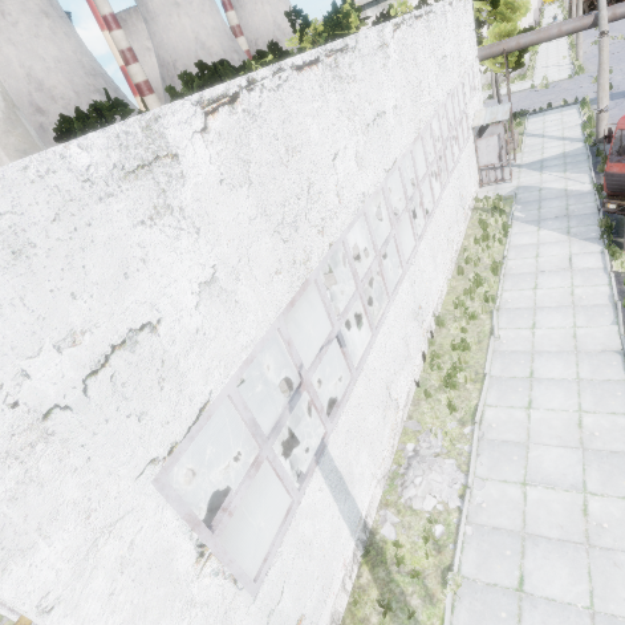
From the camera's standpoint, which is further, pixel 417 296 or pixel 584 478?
pixel 417 296

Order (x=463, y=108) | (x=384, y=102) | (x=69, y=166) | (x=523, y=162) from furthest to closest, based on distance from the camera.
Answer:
(x=523, y=162) → (x=463, y=108) → (x=384, y=102) → (x=69, y=166)

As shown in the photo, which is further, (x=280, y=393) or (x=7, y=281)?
(x=280, y=393)

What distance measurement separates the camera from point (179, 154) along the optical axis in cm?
459

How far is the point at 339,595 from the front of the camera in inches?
281

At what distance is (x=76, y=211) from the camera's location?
362 cm

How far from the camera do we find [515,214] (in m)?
17.5

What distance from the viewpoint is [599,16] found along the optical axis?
19.3 m

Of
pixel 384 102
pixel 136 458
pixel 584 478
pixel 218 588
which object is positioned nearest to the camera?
pixel 136 458

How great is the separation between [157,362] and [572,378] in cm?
945

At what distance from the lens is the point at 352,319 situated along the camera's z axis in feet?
48.7

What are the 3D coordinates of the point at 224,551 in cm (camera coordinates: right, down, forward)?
(-101, 279, 493)

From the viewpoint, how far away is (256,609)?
5.30 meters

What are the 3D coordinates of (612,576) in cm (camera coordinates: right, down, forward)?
(472, 415, 626)

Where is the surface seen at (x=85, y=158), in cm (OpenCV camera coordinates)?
(-188, -128, 372)

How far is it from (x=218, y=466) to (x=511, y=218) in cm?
1451

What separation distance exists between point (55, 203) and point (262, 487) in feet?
27.2

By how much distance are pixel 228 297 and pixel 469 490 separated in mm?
6308

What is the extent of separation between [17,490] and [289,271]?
4.05 meters

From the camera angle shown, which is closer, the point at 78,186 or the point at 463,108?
the point at 78,186

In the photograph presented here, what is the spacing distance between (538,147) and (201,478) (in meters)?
23.6

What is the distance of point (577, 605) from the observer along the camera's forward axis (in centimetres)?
616

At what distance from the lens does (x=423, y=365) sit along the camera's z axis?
11.5 metres
